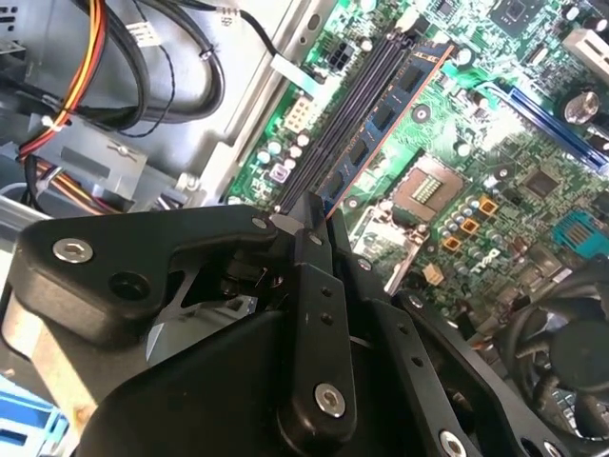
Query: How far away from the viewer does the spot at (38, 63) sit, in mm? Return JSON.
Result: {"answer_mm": 228}
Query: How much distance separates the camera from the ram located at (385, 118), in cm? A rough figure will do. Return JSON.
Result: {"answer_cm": 15}
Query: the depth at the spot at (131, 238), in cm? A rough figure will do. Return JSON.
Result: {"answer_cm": 8}
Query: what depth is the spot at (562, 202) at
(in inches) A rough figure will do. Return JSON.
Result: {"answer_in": 11}
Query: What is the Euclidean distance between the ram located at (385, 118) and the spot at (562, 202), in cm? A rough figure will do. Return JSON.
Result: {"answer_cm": 20}
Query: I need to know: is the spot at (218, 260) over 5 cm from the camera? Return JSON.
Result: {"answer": true}
